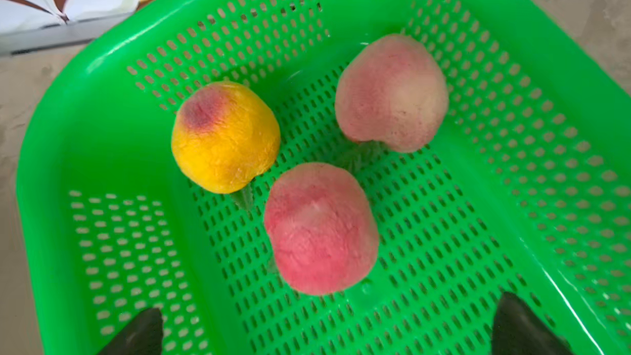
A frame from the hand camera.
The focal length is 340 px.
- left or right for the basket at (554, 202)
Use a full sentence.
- To bring the tool in line with the basket, nudge it right.
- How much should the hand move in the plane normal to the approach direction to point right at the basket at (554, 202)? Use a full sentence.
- To line the gripper up with the basket at (554, 202) in its own frame, it should move 136 millimetres to the right and 29 millimetres down.
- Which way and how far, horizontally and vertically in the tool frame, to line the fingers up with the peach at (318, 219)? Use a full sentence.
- The alignment correction needed for the peach at (318, 219) in gripper coordinates is 8 millimetres to the right and 30 millimetres down.
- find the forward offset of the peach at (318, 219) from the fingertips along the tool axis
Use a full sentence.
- To be level with the peach at (318, 219), the gripper must still advance 77 millimetres.
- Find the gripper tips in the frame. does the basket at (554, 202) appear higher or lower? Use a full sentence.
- In the frame, the basket at (554, 202) appears higher than the gripper tips.
